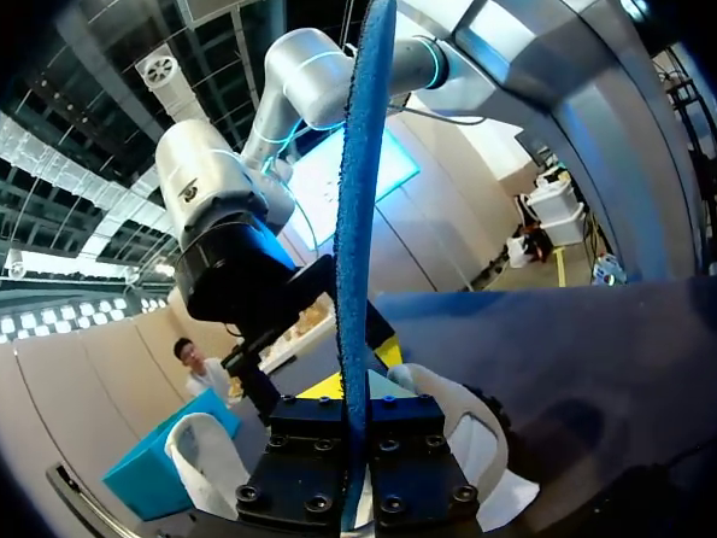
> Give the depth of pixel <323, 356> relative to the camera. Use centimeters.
Its depth is about 74.7 cm.
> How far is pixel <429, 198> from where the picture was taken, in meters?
The camera is 2.274 m from pixel <429, 198>.
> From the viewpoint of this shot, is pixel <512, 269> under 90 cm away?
No.
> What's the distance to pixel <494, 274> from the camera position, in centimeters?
I'd estimate 227.9 cm.
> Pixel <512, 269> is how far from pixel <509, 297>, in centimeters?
Estimated: 213.8 cm.
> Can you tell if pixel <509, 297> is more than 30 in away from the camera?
No.
